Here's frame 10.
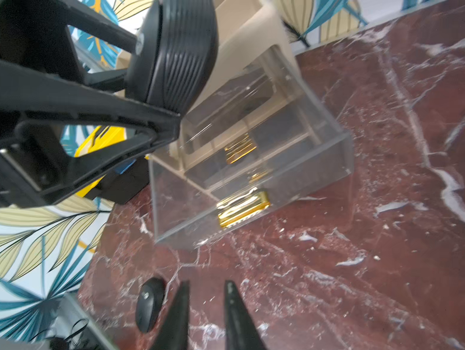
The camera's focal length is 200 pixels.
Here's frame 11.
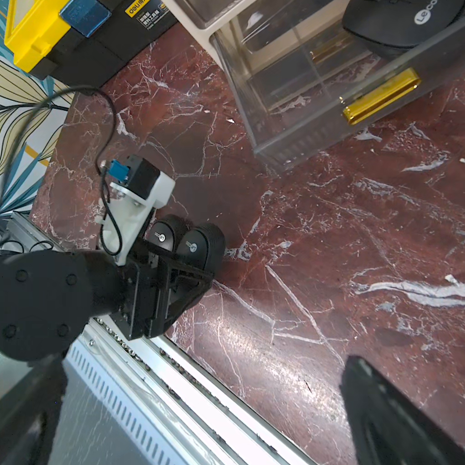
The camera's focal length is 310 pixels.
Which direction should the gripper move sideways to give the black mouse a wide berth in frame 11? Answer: left
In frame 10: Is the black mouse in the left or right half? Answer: left
